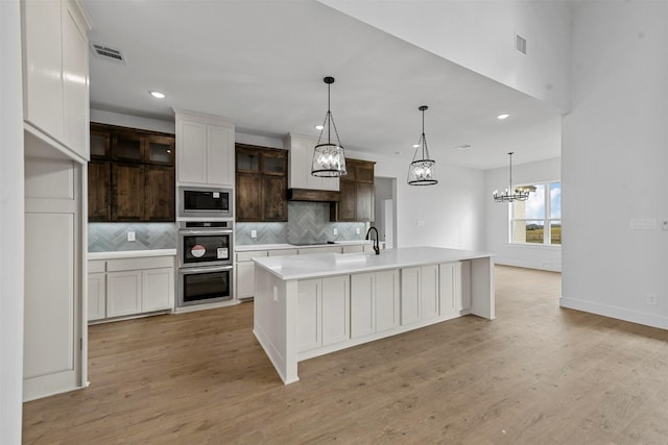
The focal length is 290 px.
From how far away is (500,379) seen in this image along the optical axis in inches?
87.0

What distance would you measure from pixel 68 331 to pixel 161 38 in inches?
95.3

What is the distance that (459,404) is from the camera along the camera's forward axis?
1.92 meters

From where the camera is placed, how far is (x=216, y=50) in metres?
2.55

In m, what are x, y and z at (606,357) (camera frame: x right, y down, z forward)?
(2.43, 1.21, 2.55)

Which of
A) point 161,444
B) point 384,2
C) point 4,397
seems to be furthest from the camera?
point 384,2

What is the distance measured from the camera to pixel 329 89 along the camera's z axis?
3.27m

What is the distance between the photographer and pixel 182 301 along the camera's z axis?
390 cm

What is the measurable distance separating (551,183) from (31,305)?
357 inches

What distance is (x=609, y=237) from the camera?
364 cm

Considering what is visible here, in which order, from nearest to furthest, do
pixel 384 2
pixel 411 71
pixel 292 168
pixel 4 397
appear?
pixel 4 397, pixel 384 2, pixel 411 71, pixel 292 168

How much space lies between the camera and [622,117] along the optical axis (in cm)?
352

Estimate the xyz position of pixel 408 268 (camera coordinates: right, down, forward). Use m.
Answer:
(0.81, 0.50, 3.11)

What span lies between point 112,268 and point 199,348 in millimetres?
1670

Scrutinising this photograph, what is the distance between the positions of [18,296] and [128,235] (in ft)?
10.7

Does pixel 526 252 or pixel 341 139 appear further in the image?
pixel 526 252

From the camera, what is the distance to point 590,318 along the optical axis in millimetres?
3568

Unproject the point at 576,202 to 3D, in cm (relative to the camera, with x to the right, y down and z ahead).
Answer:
(332, -27, 393)

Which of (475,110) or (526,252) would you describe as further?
(526,252)

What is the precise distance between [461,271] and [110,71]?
14.8 ft

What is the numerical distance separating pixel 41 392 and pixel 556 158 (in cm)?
906

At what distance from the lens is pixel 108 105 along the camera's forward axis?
3760mm

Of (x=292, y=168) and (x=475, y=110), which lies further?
(x=292, y=168)
